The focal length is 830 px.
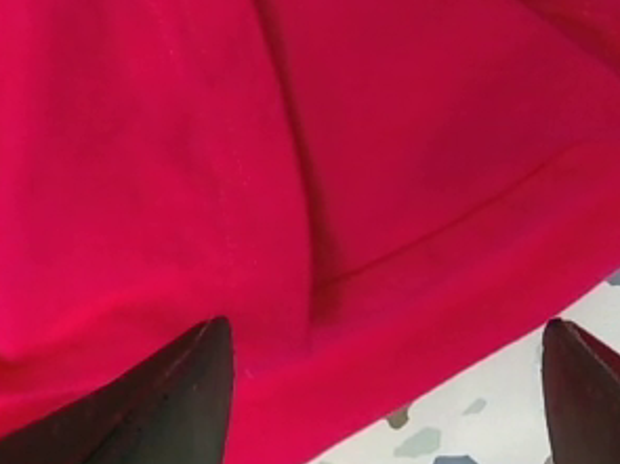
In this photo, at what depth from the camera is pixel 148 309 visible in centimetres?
23.6

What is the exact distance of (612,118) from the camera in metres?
0.201

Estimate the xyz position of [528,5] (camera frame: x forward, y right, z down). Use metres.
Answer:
(0.195, 0.053, -0.055)

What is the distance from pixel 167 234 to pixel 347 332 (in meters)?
0.056

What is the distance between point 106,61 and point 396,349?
108 mm

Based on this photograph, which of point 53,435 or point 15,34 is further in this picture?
point 15,34

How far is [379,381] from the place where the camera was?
0.783ft

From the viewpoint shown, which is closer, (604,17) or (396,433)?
(604,17)

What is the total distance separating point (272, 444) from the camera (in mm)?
249

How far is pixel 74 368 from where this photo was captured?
246mm

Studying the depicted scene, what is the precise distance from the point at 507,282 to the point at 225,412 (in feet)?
0.345

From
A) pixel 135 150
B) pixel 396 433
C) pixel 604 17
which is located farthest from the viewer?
pixel 396 433

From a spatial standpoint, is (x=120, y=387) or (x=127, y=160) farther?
(x=127, y=160)

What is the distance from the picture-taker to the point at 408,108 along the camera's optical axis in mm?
206

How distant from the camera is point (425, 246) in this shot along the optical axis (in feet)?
0.724

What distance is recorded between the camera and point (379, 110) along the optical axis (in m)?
0.207

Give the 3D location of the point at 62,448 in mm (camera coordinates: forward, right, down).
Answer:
(89, -26, 23)

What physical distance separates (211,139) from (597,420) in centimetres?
13.2

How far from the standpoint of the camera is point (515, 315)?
0.225 meters

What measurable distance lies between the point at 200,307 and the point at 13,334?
0.054 metres

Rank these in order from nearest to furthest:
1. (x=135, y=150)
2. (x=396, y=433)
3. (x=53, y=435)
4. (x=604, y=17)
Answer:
(x=53, y=435)
(x=604, y=17)
(x=135, y=150)
(x=396, y=433)

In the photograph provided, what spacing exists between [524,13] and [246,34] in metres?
0.066

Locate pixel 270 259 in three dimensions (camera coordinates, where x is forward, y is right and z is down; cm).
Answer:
(22.2, -1.0, 0.7)
